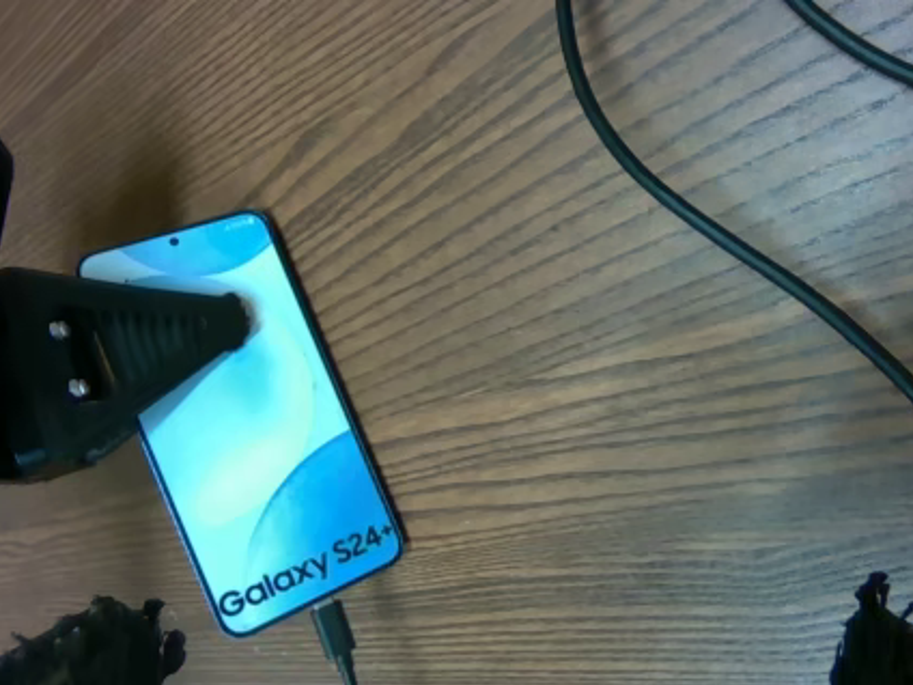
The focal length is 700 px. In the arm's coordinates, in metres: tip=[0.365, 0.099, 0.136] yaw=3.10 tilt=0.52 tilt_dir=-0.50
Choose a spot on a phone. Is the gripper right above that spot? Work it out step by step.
Phone: at (259, 453)
Spot straight below the gripper: (715, 412)
Offset right in the image ≈ -0.172 m
Offset up in the image ≈ -0.032 m
Image right, in the arm's axes = (cos(yaw), sin(yaw)) = (cos(3.10), sin(3.10)) = (-0.999, 0.042)
Image up, in the arm's axes = (-sin(yaw), cos(yaw)) = (-0.042, -0.999)
Move = offset right × image right + offset up × image up = -0.172 × (-0.999, 0.042) + (-0.032) × (-0.042, -0.999) = (0.173, 0.025) m
Target = tip + move = (0.365, 0.099) + (0.173, 0.025) = (0.538, 0.124) m
Distance to move = √(0.173² + 0.025²) = 0.175 m
Lined up (within 0.02 m)? 0.175 ≥ 0.02, so no
